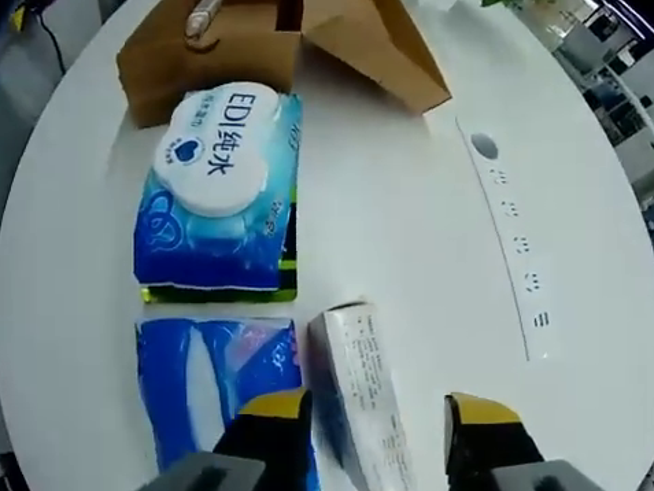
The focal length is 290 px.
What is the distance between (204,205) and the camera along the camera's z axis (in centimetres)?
14.3

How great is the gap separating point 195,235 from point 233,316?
6.9 cm

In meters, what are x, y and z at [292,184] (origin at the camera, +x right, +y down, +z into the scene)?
(-0.025, -0.043, 0.200)

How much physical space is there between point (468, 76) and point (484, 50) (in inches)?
6.60

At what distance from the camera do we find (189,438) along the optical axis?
11.0 centimetres

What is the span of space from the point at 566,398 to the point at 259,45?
451 mm

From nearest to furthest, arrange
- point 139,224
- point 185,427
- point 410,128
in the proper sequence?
point 185,427 → point 139,224 → point 410,128

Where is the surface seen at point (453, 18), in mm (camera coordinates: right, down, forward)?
(243, -507, 443)

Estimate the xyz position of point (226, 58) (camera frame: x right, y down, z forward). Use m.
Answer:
(-0.084, -0.144, 0.181)

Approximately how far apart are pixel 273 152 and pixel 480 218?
205 millimetres

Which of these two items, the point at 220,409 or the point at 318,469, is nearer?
the point at 220,409

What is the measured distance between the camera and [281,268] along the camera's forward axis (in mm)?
201

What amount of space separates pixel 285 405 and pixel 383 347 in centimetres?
6.4

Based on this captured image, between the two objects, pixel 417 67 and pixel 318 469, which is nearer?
pixel 318 469

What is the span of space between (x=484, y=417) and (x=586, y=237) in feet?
1.282

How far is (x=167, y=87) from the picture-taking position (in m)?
0.191

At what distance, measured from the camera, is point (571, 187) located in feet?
1.043

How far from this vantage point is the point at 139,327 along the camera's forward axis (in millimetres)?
135

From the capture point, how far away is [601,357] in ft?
0.749

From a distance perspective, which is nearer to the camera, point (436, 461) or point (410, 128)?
point (436, 461)

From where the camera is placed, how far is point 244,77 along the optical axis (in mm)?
203

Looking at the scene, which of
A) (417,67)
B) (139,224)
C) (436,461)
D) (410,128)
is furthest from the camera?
(410,128)

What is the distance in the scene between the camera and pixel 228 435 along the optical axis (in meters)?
0.073
